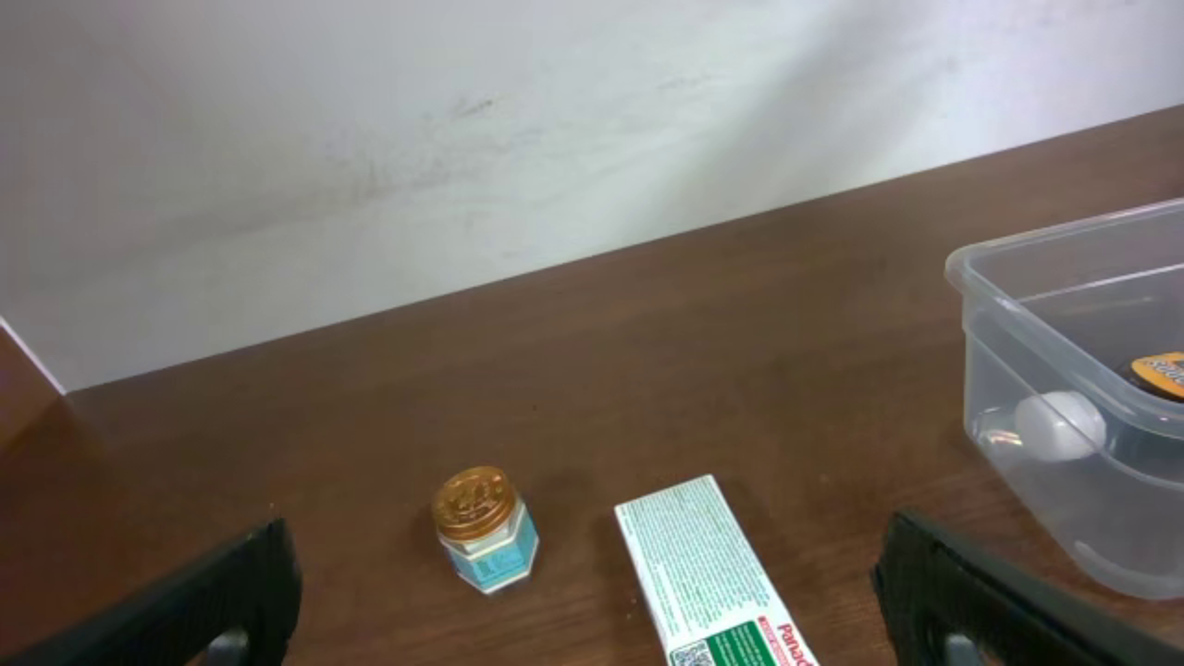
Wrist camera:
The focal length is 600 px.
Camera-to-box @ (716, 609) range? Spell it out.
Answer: Twenty-three centimetres.
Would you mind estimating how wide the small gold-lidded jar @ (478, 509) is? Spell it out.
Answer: Four centimetres.
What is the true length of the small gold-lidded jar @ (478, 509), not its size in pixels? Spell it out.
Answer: Six centimetres.
